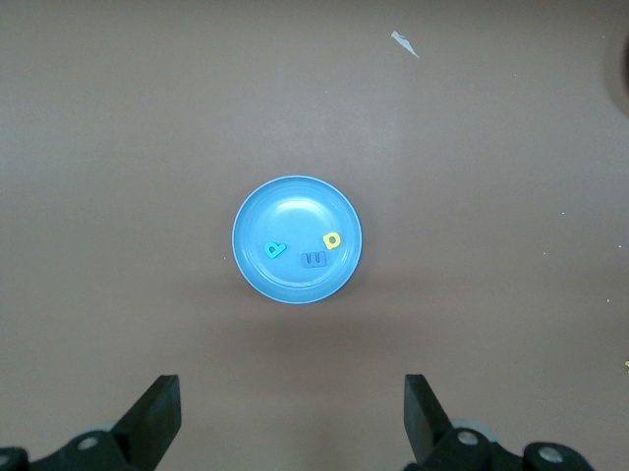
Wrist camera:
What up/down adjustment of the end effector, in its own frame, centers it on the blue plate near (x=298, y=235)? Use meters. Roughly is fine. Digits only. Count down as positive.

-0.03

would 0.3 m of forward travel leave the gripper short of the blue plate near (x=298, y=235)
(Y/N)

Y.

